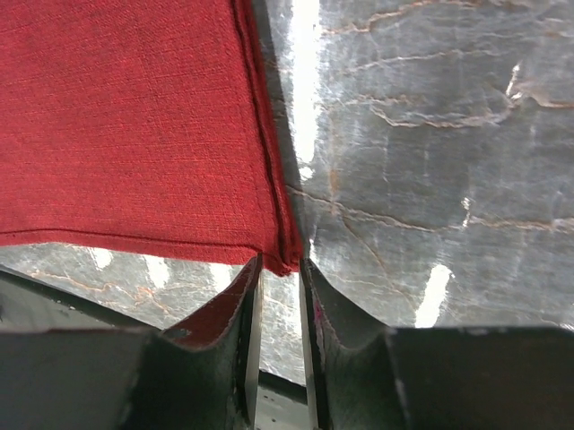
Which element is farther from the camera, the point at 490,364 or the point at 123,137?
the point at 123,137

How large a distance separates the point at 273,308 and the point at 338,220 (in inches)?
2.93

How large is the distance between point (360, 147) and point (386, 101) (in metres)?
0.018

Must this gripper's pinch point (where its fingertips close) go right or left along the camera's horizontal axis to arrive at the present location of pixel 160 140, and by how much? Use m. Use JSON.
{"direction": "left", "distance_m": 0.054}

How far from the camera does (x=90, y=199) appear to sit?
0.650 ft

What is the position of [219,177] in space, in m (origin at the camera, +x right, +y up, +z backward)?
(-0.029, 0.017, -0.153)

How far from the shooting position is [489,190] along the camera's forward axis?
0.372ft

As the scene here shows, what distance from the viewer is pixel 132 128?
158 millimetres

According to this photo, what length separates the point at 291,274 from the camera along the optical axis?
171 mm

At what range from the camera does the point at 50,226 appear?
0.231 metres

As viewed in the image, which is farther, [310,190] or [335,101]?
[310,190]

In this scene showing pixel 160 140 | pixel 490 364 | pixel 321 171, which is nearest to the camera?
pixel 490 364

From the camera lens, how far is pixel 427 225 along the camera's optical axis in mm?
129

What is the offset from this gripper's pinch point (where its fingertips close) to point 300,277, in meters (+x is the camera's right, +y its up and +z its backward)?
(0.008, -0.006, -0.002)

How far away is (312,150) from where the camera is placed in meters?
0.131

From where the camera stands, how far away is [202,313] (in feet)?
0.286

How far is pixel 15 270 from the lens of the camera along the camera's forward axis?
31.5cm

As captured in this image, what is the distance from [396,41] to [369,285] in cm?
9.8

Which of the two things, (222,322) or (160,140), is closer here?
(222,322)

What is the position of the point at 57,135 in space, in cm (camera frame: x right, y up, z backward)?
(-11.9, 4.2, -18.1)

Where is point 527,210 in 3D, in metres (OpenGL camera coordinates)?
(0.078, 0.002, -0.112)

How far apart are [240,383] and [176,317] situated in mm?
165

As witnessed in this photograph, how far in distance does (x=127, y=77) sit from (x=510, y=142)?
5.64 inches

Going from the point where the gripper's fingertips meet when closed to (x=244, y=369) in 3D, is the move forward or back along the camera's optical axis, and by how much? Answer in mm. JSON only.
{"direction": "back", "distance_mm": 49}

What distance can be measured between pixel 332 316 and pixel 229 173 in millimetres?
85

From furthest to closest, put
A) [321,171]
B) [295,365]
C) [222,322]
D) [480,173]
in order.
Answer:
1. [295,365]
2. [321,171]
3. [480,173]
4. [222,322]

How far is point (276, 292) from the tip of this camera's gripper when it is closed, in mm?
40
